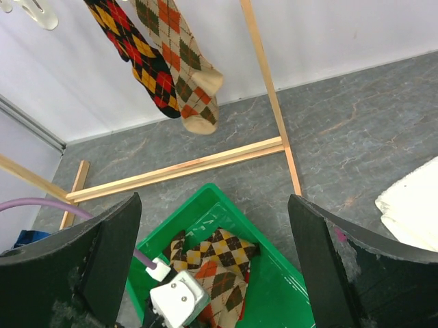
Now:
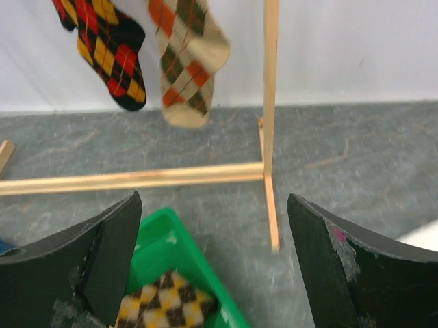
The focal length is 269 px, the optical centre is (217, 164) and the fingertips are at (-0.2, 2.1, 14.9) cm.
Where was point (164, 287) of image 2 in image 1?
[215, 240]
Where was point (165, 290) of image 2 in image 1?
[216, 243]
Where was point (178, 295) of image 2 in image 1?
[227, 245]
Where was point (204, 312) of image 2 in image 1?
[249, 255]
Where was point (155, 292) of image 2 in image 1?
[209, 245]
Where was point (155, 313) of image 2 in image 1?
[210, 258]
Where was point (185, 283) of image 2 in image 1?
[231, 237]
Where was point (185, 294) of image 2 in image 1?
[231, 243]
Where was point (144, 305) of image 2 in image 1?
[203, 254]
